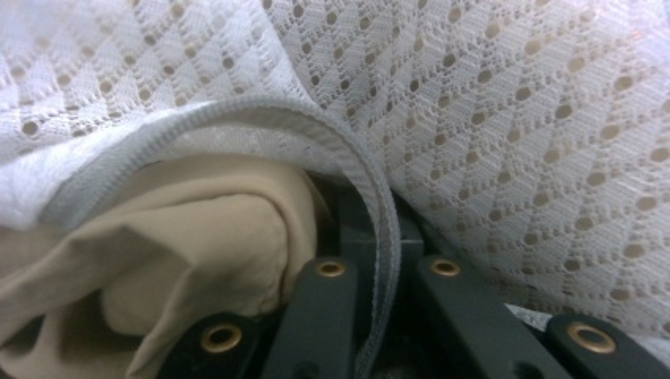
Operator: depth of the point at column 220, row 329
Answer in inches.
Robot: Roughly 2.2 in
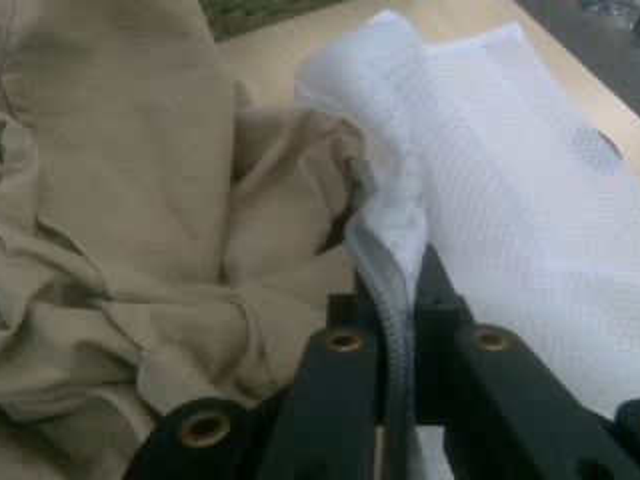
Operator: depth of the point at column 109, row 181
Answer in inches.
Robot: Roughly 7.3 in
